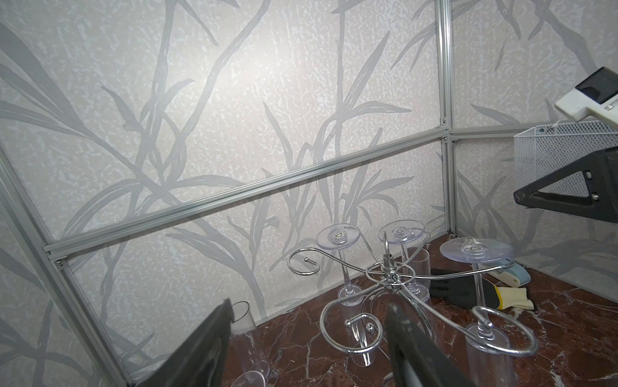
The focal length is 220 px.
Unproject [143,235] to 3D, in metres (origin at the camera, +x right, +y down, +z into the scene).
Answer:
(-0.424, 0.103, 0.556)

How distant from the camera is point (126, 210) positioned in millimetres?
536

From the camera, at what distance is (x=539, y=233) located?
654mm

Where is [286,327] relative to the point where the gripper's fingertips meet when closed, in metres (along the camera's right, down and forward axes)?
(-0.062, 0.318, 0.540)

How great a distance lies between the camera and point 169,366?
0.203 ft

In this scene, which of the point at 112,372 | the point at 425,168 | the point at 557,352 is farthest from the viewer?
the point at 425,168

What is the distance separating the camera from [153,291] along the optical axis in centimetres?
58.8

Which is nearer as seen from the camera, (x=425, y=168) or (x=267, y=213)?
(x=267, y=213)

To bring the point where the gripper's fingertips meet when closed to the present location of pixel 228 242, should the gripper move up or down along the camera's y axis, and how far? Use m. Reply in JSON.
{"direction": "down", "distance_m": 0.085}

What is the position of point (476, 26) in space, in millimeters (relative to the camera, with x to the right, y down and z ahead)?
(515, -474, 660)

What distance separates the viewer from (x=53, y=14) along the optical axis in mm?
434

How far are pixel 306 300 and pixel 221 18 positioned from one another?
0.784 m

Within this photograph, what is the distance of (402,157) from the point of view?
79.7 centimetres

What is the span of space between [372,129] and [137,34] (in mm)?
664

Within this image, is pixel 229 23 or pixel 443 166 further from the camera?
pixel 443 166

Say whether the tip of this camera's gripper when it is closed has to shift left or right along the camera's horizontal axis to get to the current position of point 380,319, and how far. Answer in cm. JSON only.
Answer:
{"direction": "right", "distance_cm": 19.7}

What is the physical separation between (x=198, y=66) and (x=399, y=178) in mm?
715

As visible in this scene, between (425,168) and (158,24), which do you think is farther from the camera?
(425,168)

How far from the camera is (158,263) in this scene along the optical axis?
0.581 metres

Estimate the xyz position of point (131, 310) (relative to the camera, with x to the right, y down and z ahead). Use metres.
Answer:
(-0.470, 0.294, 0.577)

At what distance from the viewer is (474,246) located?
0.266m

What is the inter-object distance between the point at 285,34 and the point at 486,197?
0.832m

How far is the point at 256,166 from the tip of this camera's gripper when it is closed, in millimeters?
566

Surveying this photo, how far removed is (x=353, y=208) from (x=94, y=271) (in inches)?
29.01

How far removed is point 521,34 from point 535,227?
0.513m

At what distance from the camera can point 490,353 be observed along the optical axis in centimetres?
25.6

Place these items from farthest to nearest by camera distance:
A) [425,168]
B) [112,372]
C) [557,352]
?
[425,168] → [112,372] → [557,352]
